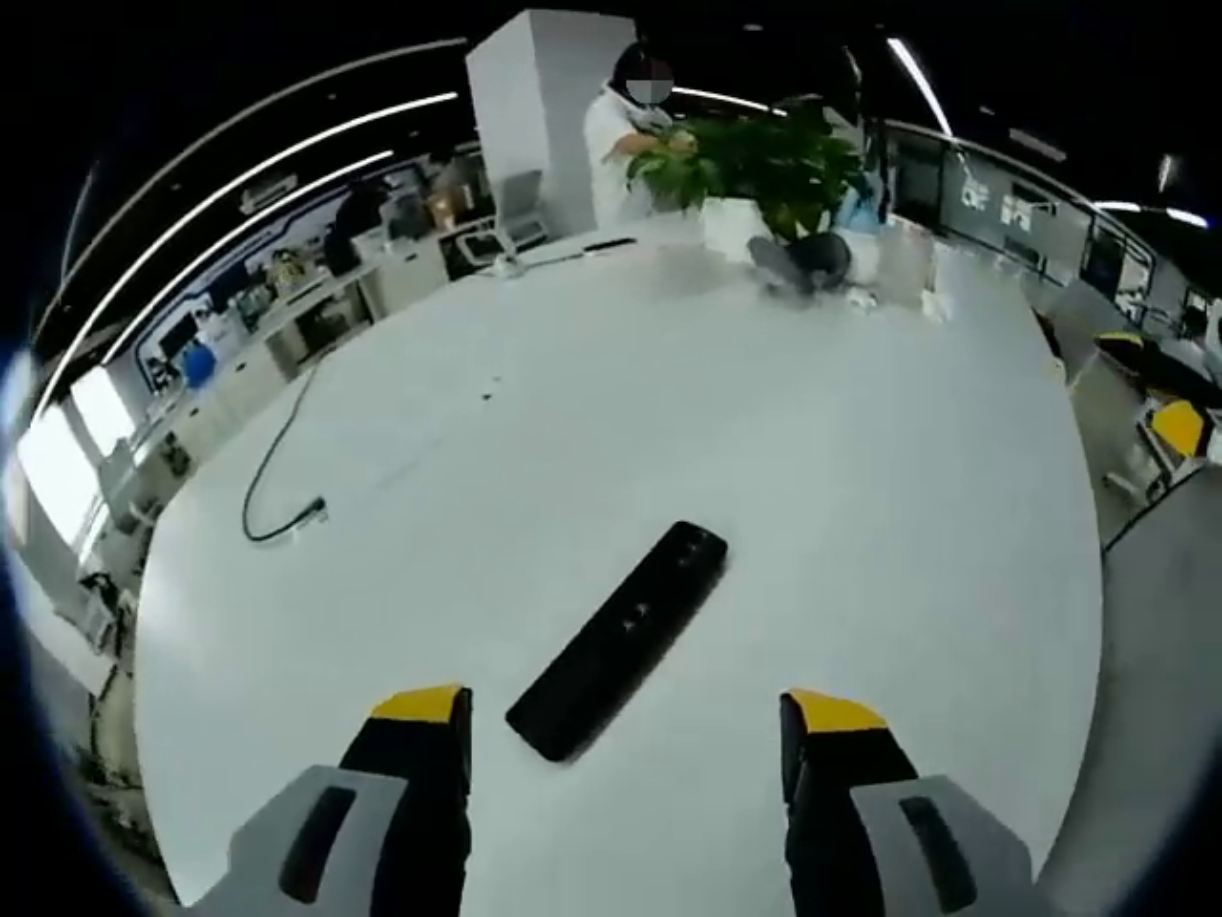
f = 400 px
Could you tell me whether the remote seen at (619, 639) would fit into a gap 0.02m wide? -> nope
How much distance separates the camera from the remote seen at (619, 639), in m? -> 0.195m, roughly.
